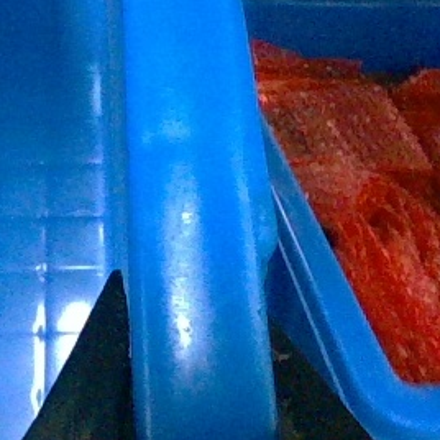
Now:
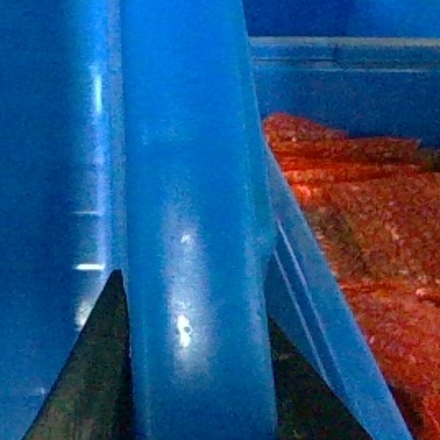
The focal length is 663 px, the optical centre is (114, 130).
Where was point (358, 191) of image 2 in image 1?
[306, 97]
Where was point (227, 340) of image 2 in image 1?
on the gripper
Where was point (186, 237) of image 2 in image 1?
moved
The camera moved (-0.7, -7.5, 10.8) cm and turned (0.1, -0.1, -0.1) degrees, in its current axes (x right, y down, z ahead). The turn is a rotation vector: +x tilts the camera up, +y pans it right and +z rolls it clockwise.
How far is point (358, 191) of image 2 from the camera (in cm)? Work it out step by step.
In image 1: (306, 97)
Lens distortion: small
With the camera's turn undone = (306, 97) rotated by (-0.1, 0.1, 0.1) degrees = (307, 98)
Shift in y = 98 − 191 = -93 px
Pixels from centre = 98 − 130 = -32 px
Depth = (focal length × move down − pixels from centre × move ahead) ÷ shift = (663 × (-7.5) − (-32) × 10.8) ÷ (-93) = (-4972.5 − (-345.6)) ÷ (-93) = -4626.9 ÷ (-93) = 49.8 cm
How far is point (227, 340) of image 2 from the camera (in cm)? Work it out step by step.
In image 1: it moves with the camera, so can't triangulate
Estimated depth ≈ 7.3 cm
